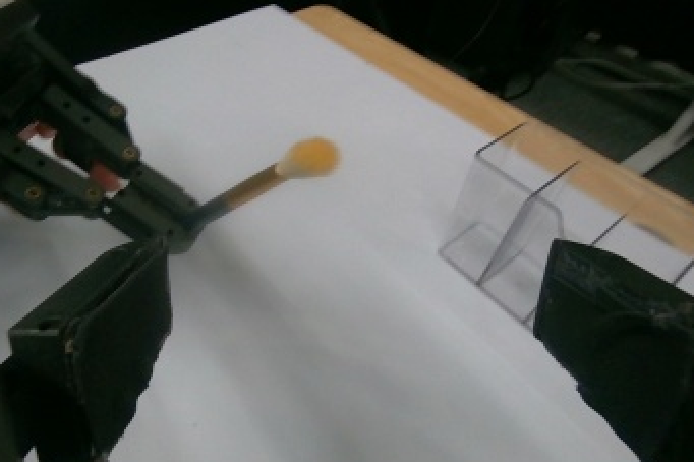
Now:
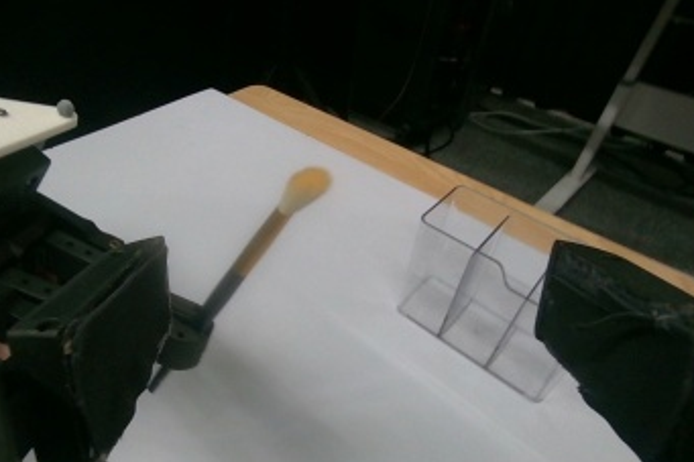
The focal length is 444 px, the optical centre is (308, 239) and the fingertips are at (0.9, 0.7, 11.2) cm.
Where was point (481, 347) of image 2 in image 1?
[522, 300]
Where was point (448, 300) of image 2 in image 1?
[494, 247]
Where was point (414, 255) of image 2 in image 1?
[462, 196]
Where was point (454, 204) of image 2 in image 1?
[516, 146]
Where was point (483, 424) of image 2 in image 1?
[511, 378]
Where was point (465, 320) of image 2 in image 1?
[509, 271]
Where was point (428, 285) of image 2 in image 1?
[475, 231]
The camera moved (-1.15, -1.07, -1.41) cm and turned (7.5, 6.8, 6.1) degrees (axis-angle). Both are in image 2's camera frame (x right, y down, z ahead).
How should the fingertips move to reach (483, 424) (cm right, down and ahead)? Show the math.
Match in image 1: (511, 378)
Lens distortion: small
With the camera's turn undone = (511, 378) rotated by (-7.5, -6.8, -6.1) degrees = (474, 416)
Disparity in x = 474 - 483 = -9 px, too small to triangulate
Depth ~ 30.7 cm
Right of the camera = (x - centre x) * depth / focal length = (483 - 308) * 30.7 / 444 = 12.1 cm
Down from the camera = (y - centre y) * depth / focal length = (424 - 239) * 30.7 / 444 = 12.8 cm
From the fingertips = (right, down, depth) - fingertips = (12.1, 12.8, 30.7) - (0.9, 0.7, 11.2) = (11.2, 12.1, 19.5) cm
Is that point where the fingertips would close? no
